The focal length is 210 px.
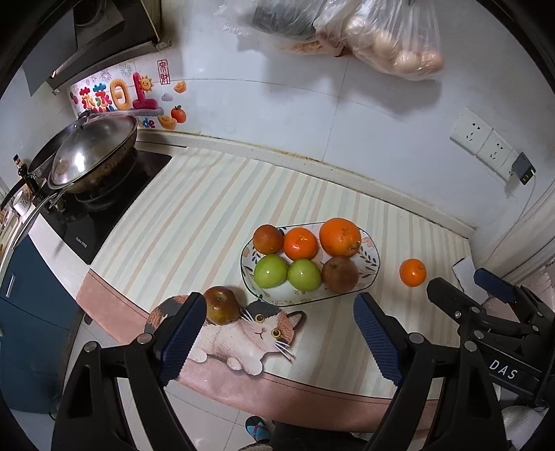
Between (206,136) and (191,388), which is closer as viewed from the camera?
(191,388)

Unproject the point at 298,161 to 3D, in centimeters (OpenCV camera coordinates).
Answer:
(5.0, -19.4, 53.3)

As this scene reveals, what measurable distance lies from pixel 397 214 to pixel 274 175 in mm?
346

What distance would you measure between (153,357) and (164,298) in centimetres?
34.1

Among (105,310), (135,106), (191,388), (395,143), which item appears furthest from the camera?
(135,106)

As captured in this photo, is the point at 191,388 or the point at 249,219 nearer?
the point at 191,388

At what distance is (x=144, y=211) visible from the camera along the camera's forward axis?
1.491 feet

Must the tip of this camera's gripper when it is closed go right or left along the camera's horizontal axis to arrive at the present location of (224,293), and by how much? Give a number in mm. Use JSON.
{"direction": "left", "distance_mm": 85}

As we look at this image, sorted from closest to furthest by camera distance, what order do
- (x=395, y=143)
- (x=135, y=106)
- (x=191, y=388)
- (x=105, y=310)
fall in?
(x=191, y=388) < (x=105, y=310) < (x=395, y=143) < (x=135, y=106)

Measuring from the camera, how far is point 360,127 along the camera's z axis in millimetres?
406

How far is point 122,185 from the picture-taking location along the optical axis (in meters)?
0.47

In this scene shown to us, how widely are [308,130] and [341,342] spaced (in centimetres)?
45.9

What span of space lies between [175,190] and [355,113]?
46.9 cm

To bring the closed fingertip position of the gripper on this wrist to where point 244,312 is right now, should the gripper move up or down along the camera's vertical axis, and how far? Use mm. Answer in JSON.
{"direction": "down", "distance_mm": 102}

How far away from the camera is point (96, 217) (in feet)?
1.41

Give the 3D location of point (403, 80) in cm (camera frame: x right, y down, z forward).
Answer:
(24.1, -29.8, 27.5)

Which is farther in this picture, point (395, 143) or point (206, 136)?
point (206, 136)

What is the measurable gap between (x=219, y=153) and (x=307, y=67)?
0.36m

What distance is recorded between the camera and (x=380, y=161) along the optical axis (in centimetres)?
45.5

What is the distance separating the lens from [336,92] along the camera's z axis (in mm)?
356

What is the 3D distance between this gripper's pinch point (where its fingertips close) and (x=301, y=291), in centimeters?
25.6

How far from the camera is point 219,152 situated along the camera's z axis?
1.917 ft

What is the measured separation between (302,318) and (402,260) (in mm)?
274

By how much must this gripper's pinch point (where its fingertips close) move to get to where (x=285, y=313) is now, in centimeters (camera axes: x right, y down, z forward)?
(1.2, 10.4, 23.1)

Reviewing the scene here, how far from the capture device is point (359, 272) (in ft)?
1.32

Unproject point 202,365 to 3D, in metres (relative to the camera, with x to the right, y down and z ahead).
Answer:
(-0.130, 0.221, 0.296)

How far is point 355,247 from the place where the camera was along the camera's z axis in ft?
1.20
